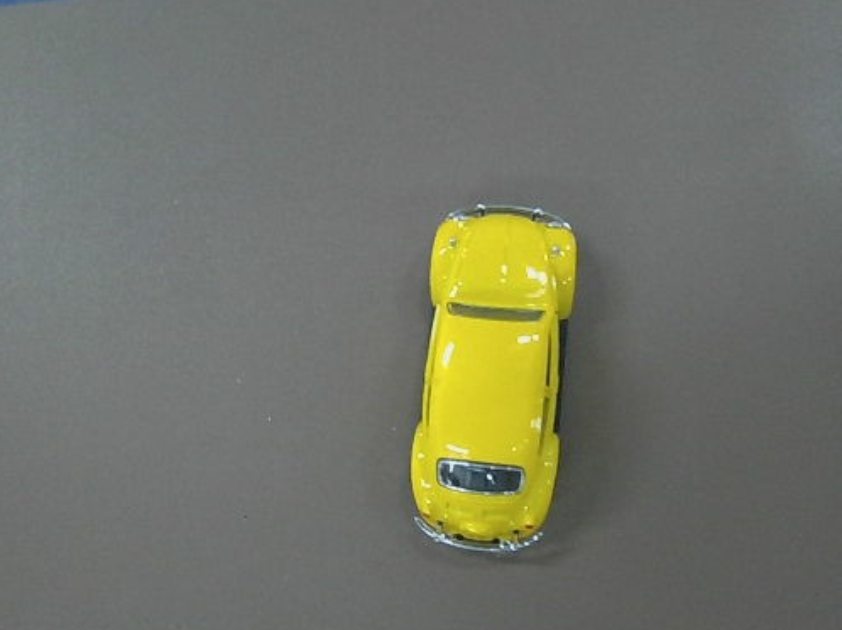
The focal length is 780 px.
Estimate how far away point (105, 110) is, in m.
0.278
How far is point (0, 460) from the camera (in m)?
0.268
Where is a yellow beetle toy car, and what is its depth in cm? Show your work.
Position in the image: (504, 260)
Endpoints: (426, 371), (559, 385)
Span in the image = sqrt((559 - 426)^2 + (385 - 371)^2) = 134 px
Actual span: about 4.1 cm
Distance from the camera = focal length * actual span / span in the image = 780 * 4.1 / 134 = 23.9 cm
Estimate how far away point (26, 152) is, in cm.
27.8
